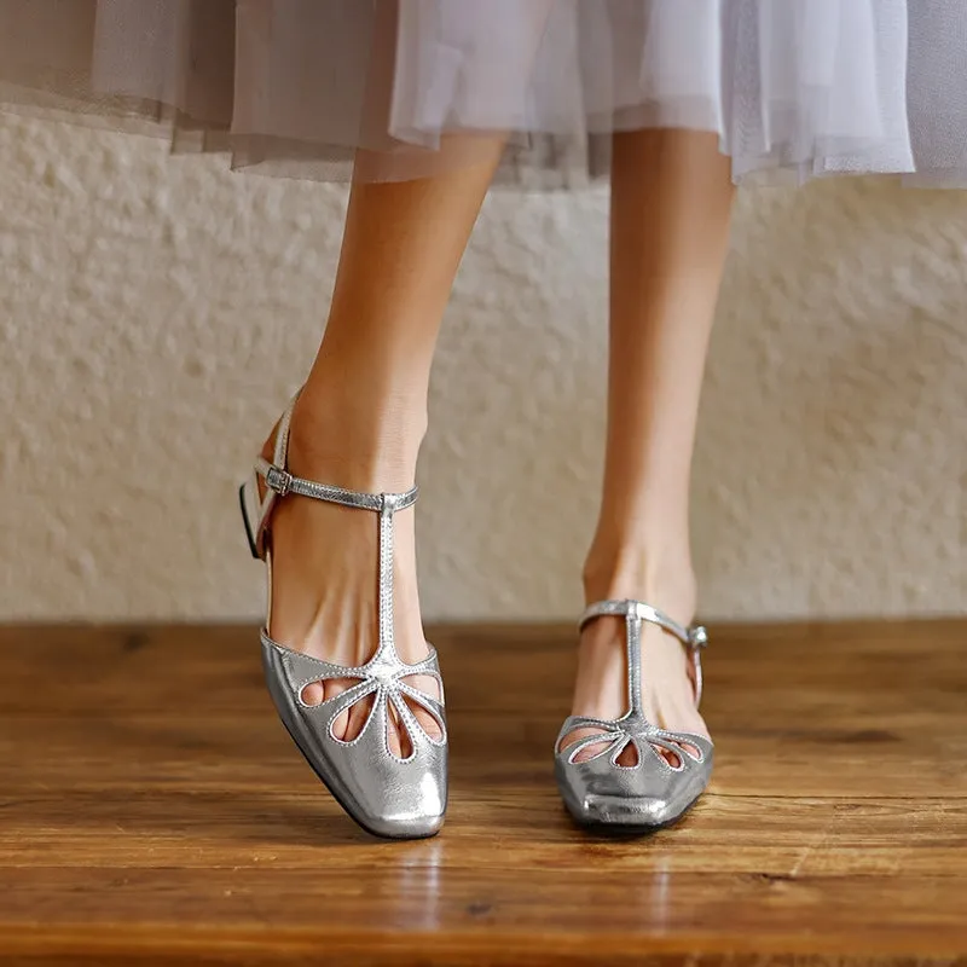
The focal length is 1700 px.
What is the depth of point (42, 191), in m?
1.180
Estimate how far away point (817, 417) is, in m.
1.217
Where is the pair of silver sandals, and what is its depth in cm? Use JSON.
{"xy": [426, 756], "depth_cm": 80.6}
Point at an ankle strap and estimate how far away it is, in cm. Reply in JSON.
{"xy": [329, 491], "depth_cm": 83.3}
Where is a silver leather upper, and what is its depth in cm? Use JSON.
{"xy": [381, 676], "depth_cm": 82.0}
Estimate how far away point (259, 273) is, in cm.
119.4
